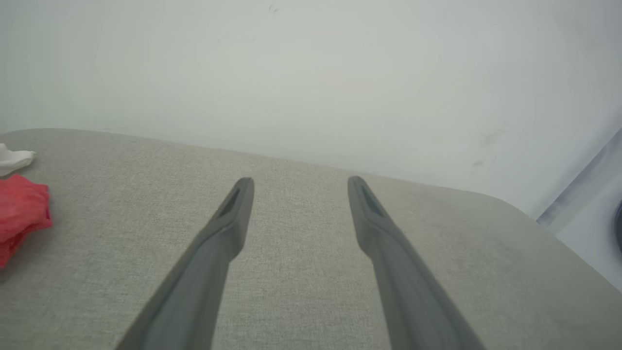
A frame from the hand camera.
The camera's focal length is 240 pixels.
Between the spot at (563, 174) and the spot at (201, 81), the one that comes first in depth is the spot at (201, 81).
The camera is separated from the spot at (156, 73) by 53.2 centimetres.
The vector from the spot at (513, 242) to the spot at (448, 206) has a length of 12.1 centimetres.
